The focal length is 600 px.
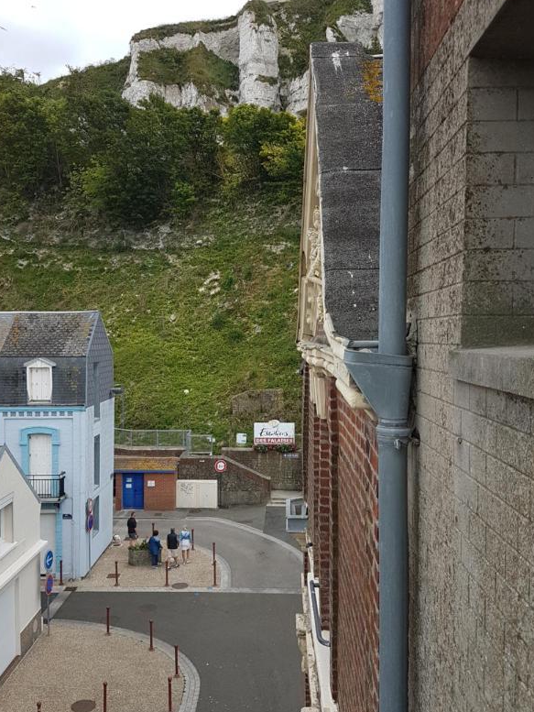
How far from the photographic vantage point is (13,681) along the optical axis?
1313 cm

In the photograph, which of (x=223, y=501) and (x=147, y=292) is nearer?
(x=223, y=501)

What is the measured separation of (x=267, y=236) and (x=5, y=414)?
29.4 meters

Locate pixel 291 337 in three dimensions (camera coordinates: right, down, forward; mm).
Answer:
(1514, -1118, 36823)

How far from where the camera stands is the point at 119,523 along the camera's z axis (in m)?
26.0

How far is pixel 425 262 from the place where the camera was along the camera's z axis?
251cm

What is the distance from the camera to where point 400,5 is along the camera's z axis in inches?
106

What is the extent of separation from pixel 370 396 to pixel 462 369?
0.64 m

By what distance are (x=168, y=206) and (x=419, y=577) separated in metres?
49.6

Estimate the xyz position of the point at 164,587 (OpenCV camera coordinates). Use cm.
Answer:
(-326, 737, 1880)

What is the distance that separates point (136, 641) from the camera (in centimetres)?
1523

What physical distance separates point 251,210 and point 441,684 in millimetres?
48200

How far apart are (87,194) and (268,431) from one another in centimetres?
3091

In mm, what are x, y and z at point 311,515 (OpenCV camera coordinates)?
(682, 2428, 9070)

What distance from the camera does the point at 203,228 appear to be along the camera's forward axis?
157 ft

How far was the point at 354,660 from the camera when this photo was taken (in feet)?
12.7

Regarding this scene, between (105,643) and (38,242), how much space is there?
132 feet

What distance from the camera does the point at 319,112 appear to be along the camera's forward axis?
429 centimetres

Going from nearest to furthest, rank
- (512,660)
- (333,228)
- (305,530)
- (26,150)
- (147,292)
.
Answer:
(512,660)
(333,228)
(305,530)
(147,292)
(26,150)

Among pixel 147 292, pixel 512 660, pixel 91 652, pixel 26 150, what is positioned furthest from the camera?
pixel 26 150

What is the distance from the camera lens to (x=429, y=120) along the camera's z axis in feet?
8.13

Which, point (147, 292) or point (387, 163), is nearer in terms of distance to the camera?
point (387, 163)

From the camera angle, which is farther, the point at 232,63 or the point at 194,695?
the point at 232,63
